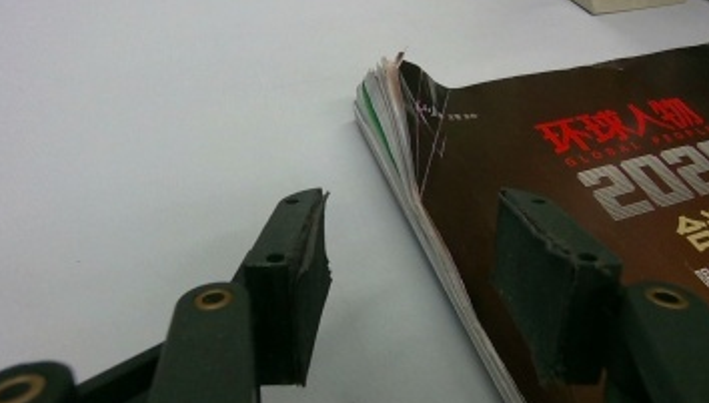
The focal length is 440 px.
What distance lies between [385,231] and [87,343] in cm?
8.9

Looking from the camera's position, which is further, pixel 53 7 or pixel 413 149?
pixel 53 7

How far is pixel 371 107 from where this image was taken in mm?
158

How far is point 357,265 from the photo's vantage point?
136 mm

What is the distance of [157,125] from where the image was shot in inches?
6.83

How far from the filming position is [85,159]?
16.0 centimetres

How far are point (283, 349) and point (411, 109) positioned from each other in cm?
10.4

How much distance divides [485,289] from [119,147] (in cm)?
13.9

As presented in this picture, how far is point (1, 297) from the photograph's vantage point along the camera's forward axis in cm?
12.5

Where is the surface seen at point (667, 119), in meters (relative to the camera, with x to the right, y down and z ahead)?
(0.135, -0.035, 0.179)

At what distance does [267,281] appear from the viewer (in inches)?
2.84

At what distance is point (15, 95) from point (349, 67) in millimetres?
139

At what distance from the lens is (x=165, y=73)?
0.196 m

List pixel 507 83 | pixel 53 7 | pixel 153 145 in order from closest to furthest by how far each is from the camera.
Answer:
1. pixel 153 145
2. pixel 507 83
3. pixel 53 7

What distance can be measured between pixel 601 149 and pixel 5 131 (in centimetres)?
22.8

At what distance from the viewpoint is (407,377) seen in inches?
4.49

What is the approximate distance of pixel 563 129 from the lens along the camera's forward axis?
0.172 meters

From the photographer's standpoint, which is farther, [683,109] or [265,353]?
[683,109]

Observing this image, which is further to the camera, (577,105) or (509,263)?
(577,105)

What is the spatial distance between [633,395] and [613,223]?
0.324 feet

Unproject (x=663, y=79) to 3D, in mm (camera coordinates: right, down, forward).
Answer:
(148, -59, 198)

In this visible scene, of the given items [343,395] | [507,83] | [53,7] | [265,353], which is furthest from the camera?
[53,7]

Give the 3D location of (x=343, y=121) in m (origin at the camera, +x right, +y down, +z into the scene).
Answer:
(-0.004, -0.033, 0.180)
